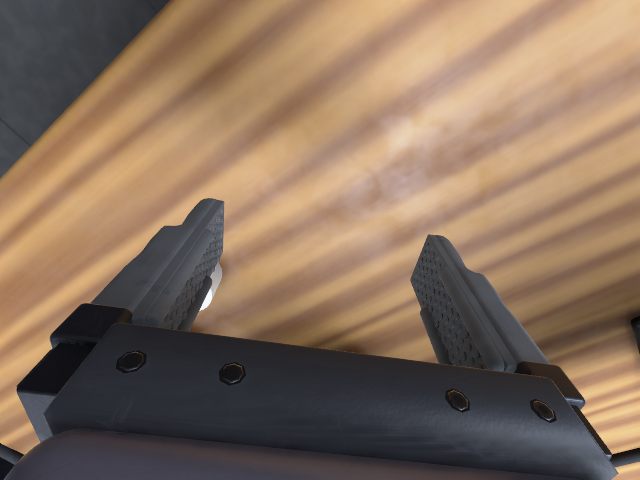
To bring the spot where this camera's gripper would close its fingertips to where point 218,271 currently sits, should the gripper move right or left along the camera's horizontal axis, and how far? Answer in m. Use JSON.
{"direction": "left", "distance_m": 0.094}

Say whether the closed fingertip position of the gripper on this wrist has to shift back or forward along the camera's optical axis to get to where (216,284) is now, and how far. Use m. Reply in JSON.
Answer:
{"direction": "forward", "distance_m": 0.128}

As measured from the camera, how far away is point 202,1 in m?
0.196

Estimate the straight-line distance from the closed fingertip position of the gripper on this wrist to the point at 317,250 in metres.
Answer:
0.132

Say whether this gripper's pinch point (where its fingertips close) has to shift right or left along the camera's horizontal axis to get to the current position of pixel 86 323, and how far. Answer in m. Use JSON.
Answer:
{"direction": "left", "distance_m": 0.054}

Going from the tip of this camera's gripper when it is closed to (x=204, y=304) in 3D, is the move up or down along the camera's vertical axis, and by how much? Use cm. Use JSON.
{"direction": "down", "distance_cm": 5.4}

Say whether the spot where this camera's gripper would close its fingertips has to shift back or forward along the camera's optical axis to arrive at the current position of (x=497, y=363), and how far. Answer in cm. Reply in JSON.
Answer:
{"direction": "back", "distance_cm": 6.6}

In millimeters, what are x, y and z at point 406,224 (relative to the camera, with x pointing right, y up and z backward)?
(74, 13, -272)

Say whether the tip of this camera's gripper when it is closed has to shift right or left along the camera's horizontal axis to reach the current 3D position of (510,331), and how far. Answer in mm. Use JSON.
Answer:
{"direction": "right", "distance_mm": 56}

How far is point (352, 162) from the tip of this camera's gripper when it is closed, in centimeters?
11.3

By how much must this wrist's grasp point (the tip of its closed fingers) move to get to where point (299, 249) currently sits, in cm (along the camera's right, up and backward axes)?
(-2.0, -0.7, -13.2)

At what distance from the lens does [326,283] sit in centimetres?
30.4

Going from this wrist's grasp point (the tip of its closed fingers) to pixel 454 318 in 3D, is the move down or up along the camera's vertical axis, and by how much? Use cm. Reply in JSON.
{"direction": "down", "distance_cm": 2.7}

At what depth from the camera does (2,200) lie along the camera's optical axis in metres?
0.263

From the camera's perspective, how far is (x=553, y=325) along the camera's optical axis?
1.080ft

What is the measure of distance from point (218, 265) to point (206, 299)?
3.4cm

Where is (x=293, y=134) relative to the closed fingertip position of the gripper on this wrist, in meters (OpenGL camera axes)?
(-0.021, 0.080, -0.082)

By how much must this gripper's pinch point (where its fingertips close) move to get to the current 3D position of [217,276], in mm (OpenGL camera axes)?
(-94, -31, -131)
